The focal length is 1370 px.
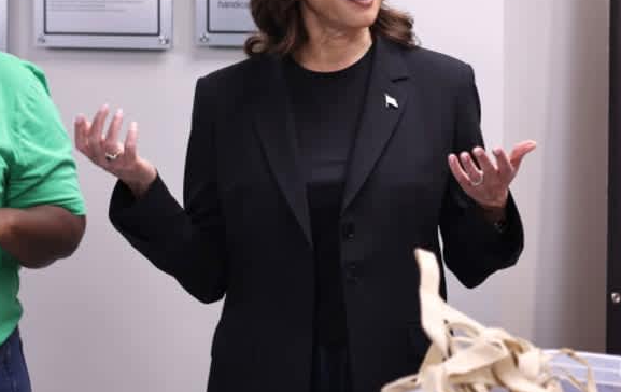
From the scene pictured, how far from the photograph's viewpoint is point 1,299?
287 centimetres

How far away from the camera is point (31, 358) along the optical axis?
425 cm

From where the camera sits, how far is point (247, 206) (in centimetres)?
286

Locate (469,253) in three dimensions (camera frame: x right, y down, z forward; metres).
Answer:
(0.34, 0.12, 2.90)

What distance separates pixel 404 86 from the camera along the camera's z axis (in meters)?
2.93

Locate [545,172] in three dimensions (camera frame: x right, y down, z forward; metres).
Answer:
(0.67, -0.07, 3.92)

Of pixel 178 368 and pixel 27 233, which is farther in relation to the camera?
pixel 178 368

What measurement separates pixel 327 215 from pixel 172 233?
32 centimetres

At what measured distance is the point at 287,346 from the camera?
2.80 metres

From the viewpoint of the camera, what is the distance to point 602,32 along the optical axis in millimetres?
4075

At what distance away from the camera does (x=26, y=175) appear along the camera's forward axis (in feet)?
9.65

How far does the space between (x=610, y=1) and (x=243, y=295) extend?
1559mm

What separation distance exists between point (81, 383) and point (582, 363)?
279 centimetres

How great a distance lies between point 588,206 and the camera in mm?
4133

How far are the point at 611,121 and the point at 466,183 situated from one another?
4.19ft

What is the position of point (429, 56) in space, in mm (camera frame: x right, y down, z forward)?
(261, -304, 2999)

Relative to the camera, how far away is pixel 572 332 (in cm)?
404

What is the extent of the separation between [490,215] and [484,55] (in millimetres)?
976

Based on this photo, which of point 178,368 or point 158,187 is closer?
point 158,187

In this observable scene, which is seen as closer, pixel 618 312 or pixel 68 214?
pixel 68 214

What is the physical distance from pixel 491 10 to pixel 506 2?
52mm
